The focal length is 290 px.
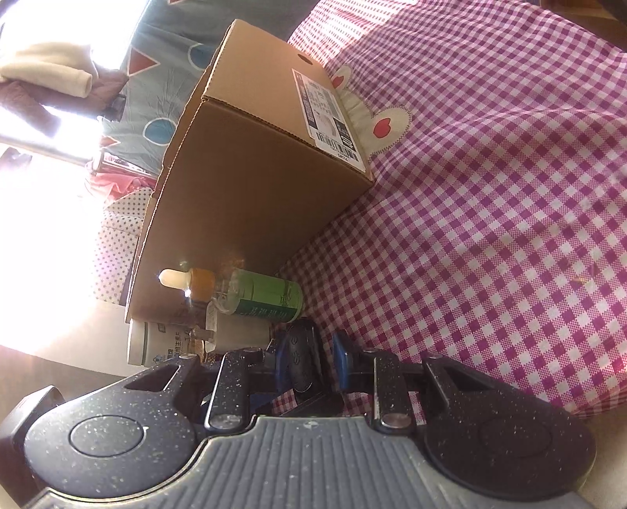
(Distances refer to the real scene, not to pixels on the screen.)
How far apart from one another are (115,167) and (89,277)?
93.8cm

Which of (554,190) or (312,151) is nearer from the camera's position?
(554,190)

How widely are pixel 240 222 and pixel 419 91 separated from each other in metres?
0.138

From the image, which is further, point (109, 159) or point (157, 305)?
point (109, 159)

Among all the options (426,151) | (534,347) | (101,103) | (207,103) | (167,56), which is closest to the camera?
(534,347)

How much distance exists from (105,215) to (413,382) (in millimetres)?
1418

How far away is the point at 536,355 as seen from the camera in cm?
7.8

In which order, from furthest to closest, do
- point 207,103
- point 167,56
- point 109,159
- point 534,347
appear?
1. point 109,159
2. point 167,56
3. point 207,103
4. point 534,347

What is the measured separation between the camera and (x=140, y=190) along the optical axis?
1.249 meters

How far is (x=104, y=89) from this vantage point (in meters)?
0.799

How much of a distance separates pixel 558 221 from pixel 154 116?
5.669ft

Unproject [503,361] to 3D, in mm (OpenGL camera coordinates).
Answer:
(71, -35, -88)

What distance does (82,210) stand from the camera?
1.543 metres

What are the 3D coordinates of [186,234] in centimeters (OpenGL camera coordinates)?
(-7.9, 2.1, -17.4)

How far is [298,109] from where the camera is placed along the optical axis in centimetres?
15.0

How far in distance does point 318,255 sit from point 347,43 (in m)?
0.224

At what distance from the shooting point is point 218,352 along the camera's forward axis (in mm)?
199

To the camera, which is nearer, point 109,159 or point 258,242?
point 258,242

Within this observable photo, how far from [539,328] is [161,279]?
18.4 centimetres

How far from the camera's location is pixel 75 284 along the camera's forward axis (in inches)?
34.54

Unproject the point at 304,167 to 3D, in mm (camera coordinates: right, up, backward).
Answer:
(-4, 51, -145)

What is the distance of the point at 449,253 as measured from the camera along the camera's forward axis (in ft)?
0.381

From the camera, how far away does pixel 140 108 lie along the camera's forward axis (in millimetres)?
1215
